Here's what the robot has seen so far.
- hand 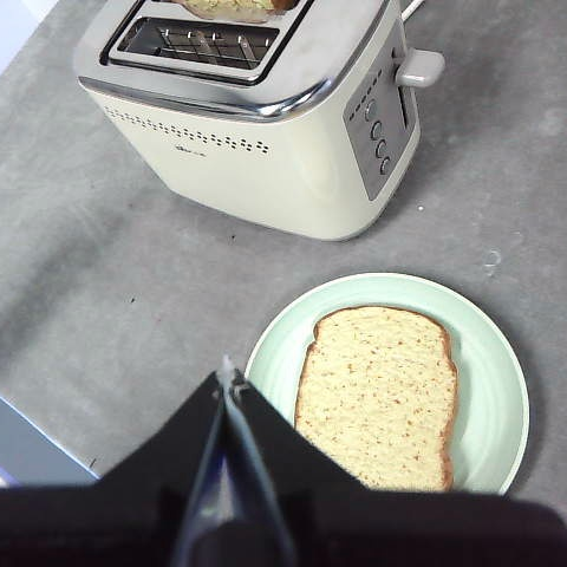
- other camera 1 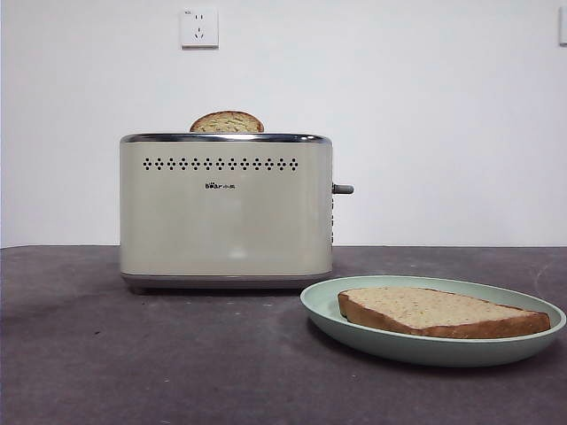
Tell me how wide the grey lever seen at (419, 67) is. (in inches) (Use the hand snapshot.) 1.1 inches
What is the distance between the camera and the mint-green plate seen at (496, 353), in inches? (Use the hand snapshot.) 14.8 inches
